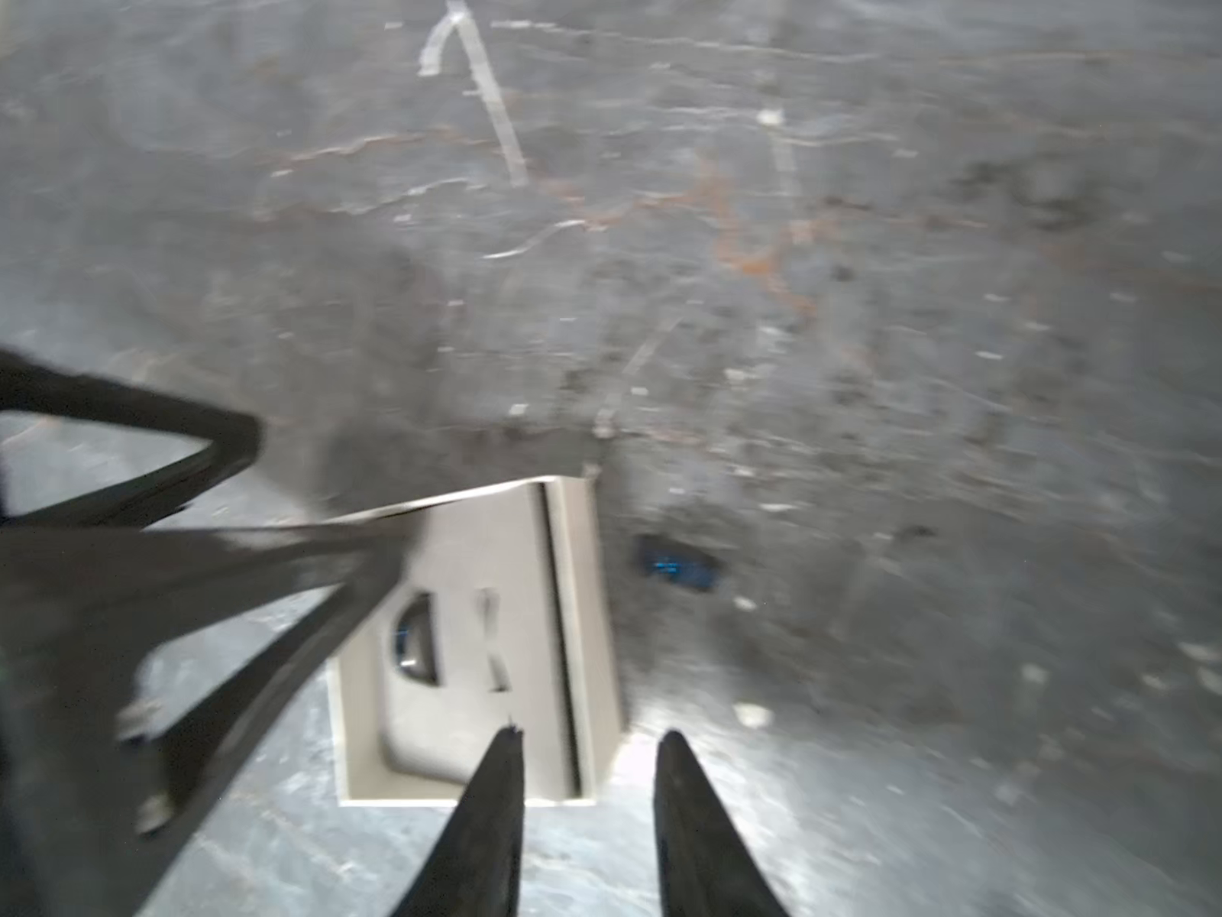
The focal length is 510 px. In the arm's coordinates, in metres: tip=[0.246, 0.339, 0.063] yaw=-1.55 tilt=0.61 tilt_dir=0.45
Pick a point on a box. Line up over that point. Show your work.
Box: pixel (480, 647)
Going straight down, the gripper lands at: (649, 668)
Offset right in the image ~ -0.035 m
Offset up in the image ~ 0.010 m
Image right, in the arm's axes = (cos(yaw), sin(yaw)) = (cos(-1.55), sin(-1.55)) = (0.021, -1.000)
Image up, in the arm's axes = (-sin(yaw), cos(yaw)) = (1.000, 0.021)
Move = offset right * image right + offset up * image up = -0.035 * (0.021, -1.000) + 0.010 * (1.000, 0.021) = (0.009, 0.035) m
New position = tip + move = (0.246, 0.339) + (0.009, 0.035) = (0.255, 0.374) m
Distance to move = sqrt(0.009**2 + 0.035**2) = 0.036 m
Lined up before moving (within 0.02 m)? 0.036 >= 0.02, so no
